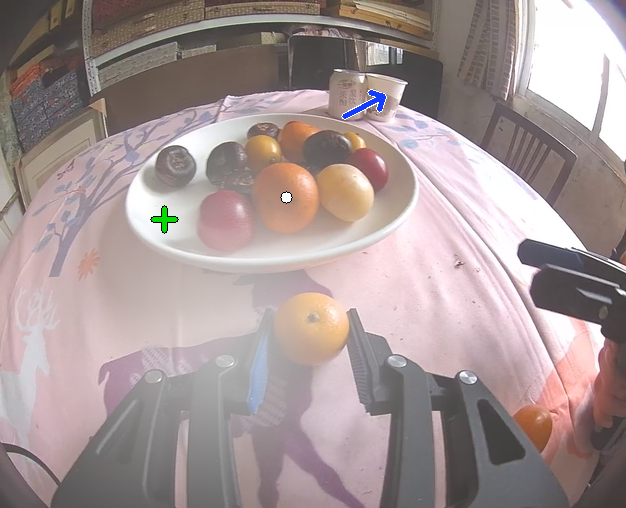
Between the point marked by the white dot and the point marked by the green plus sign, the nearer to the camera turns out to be the point marked by the white dot.
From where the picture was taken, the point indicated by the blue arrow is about 328 millimeters away.
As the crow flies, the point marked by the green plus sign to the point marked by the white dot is 109 millimeters.
